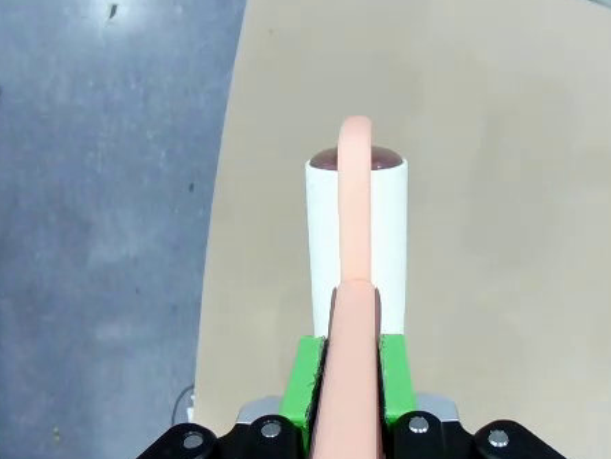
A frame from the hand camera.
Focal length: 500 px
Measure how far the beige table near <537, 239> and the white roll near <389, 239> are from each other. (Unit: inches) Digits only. 8.7
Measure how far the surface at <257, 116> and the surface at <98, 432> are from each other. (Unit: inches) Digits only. 49.2
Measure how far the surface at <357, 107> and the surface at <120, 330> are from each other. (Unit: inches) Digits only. 42.8
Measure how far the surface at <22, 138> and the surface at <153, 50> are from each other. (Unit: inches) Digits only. 17.1
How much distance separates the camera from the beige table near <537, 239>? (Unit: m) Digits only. 0.360
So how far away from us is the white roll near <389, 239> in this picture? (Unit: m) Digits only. 0.197
